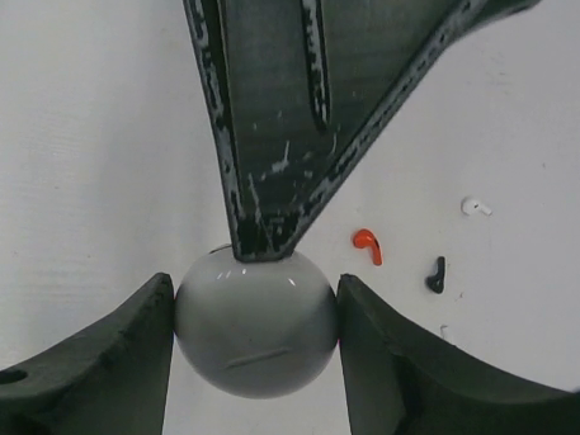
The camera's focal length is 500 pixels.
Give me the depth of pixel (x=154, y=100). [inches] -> 13.4 in.
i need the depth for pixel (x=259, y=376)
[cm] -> 13.6 cm.
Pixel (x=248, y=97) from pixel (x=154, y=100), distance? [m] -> 0.255 m.
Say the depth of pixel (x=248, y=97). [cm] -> 10.7 cm.
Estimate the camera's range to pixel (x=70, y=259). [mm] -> 299 mm.
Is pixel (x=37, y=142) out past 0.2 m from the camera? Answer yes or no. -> Yes.
